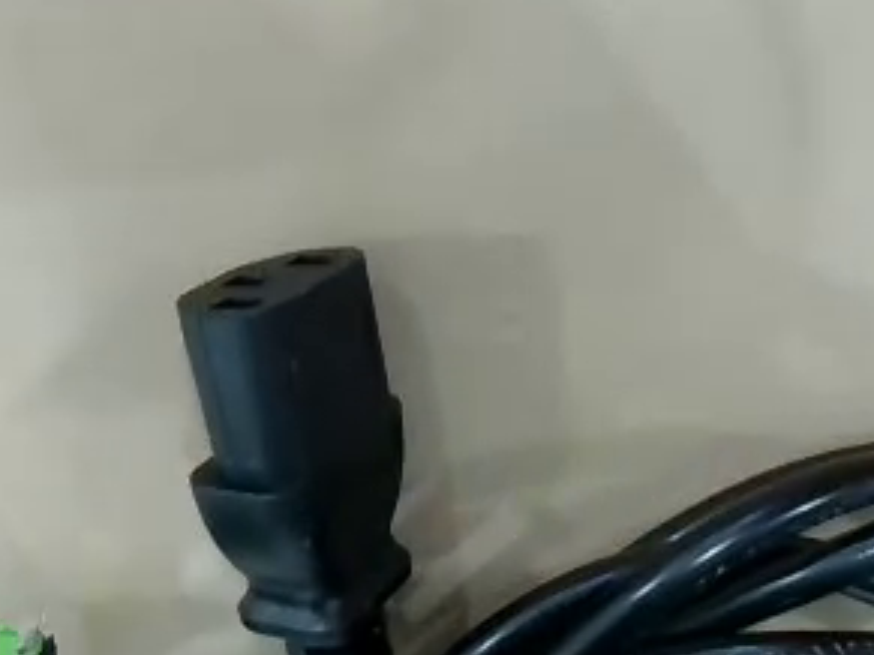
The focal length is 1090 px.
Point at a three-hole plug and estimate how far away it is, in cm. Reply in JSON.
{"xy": [289, 416], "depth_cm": 11.1}
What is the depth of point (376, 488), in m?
0.12
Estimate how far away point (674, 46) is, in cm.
11.8
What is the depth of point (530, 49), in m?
0.12
